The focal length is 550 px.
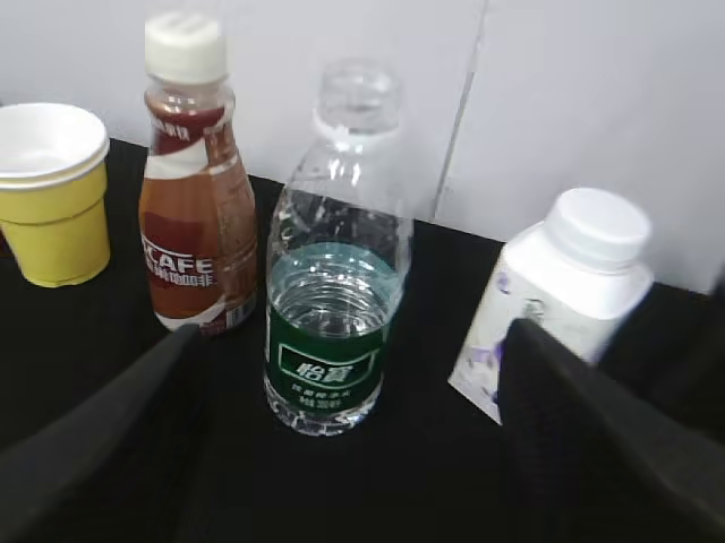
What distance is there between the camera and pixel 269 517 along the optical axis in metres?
0.238

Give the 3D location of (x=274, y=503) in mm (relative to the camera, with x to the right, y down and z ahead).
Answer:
(-39, 110, 242)

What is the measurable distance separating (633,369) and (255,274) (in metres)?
0.223

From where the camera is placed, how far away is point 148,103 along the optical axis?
23.3 centimetres

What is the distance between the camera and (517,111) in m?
0.356

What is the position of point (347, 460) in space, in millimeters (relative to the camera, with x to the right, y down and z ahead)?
(-8, 98, 259)

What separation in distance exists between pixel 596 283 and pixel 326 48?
9.12 inches

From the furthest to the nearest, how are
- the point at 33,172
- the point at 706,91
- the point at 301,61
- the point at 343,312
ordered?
the point at 301,61 > the point at 706,91 > the point at 33,172 > the point at 343,312

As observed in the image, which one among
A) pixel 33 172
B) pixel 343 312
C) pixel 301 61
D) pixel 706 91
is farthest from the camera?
pixel 301 61

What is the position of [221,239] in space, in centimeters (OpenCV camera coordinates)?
(-6.8, -0.5, 26.4)

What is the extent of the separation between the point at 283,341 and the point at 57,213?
0.144m

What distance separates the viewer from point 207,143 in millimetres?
240

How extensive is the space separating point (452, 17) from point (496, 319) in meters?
0.186

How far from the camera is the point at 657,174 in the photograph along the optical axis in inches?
14.10

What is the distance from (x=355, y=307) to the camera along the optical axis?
8.77 inches

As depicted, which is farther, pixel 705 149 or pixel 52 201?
pixel 705 149

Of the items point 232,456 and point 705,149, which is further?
point 705,149

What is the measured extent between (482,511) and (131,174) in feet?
1.047

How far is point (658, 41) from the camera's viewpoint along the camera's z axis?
0.311m

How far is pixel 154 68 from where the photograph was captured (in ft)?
0.723

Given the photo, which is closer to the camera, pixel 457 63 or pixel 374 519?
pixel 374 519

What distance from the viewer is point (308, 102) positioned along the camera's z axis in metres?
0.391

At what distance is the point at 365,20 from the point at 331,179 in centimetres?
18.1
